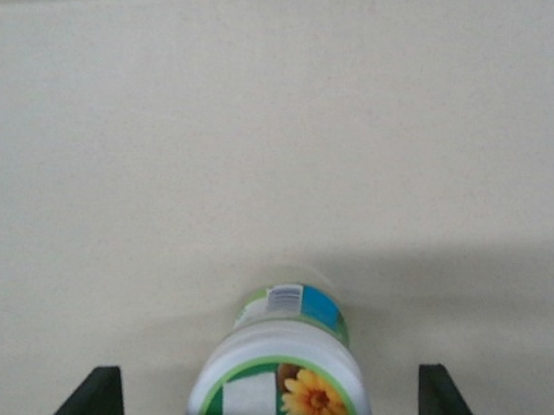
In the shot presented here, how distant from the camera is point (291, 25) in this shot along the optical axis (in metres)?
0.222

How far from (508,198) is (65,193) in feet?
0.650

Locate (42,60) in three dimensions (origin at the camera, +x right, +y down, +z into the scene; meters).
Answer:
(-0.105, -0.066, 0.231)

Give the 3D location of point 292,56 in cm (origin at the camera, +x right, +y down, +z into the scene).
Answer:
(0.7, -6.7, 22.3)

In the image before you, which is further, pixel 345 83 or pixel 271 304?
pixel 345 83

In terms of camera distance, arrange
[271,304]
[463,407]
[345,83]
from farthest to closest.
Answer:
1. [345,83]
2. [271,304]
3. [463,407]

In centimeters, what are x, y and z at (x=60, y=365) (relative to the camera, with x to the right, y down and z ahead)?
(-9.9, 7.2, 24.0)

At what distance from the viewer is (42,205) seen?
0.773 feet

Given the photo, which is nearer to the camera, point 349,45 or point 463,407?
point 463,407

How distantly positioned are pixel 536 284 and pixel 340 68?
0.130m

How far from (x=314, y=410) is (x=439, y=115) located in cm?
13.7

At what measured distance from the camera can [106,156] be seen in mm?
232

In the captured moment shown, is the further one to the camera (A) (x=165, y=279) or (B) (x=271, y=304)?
(A) (x=165, y=279)

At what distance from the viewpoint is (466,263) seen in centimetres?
22.3

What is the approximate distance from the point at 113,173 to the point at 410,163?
0.436 ft

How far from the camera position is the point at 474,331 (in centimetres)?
22.5

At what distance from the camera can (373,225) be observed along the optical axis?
22.5 cm

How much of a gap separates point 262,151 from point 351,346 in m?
0.096

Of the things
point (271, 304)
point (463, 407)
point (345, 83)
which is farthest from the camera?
point (345, 83)

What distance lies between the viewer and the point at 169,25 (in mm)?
226

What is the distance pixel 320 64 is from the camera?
0.222 m

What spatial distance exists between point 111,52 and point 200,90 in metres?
0.043

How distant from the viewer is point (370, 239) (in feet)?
0.740
